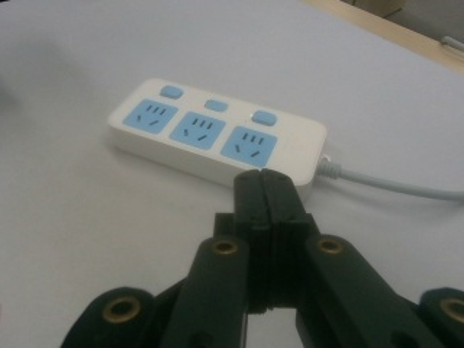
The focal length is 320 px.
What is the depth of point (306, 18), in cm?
42.5
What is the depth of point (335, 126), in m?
0.293
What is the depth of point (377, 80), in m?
0.341
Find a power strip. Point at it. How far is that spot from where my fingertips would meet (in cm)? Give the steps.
Where the fingertips would meet: pixel (256, 192), depth ≈ 11.2 cm
Power strip: pixel (215, 135), depth ≈ 23.8 cm
Forward = object depth - fingertip depth = 23.8 - 11.2 = 12.6 cm
Right of the fingertips ≈ -2.1 cm
Down from the fingertips ≈ -3.5 cm
Total distance = sqrt(forward^2 + right^2 + down^2) = sqrt(12.6^2 + (-2.1)^2 + (-3.5)^2) = 13.2 cm
